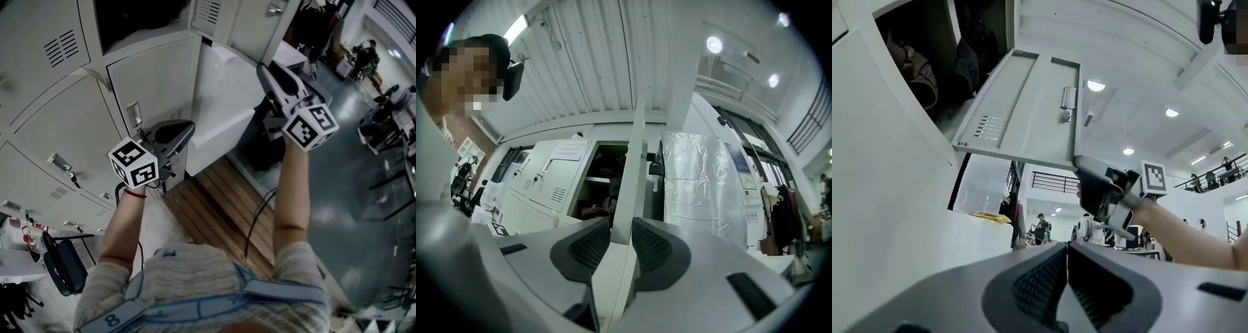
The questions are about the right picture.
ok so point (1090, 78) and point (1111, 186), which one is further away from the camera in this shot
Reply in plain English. The more distant is point (1090, 78).
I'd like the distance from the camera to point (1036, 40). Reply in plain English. Maybe 3.8 ft.
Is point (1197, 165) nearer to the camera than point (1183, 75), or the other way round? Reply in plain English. Point (1183, 75).
